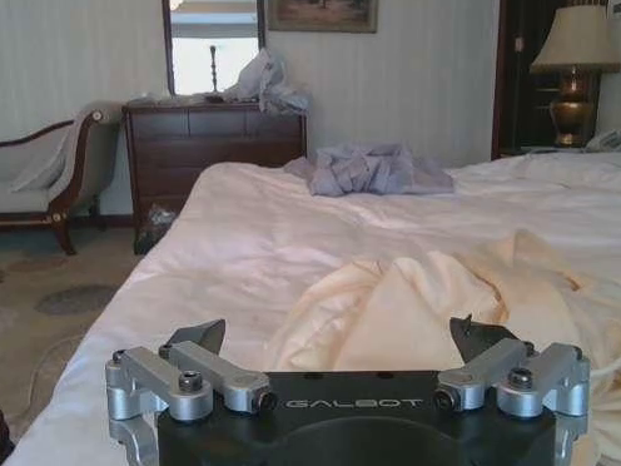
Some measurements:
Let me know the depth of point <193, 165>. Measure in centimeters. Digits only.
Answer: 319.4
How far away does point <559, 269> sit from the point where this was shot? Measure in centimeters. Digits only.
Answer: 49.3
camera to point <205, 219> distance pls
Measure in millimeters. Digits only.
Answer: 937
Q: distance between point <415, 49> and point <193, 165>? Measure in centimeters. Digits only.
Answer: 187.8
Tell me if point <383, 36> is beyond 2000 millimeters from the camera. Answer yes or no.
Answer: yes
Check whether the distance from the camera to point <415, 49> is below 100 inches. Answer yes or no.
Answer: no
